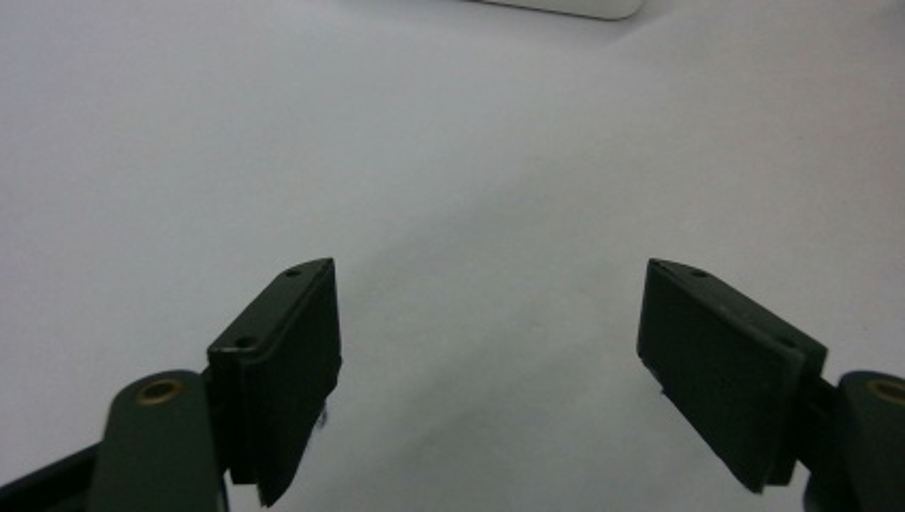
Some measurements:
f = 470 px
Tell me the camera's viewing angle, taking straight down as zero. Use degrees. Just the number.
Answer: 31
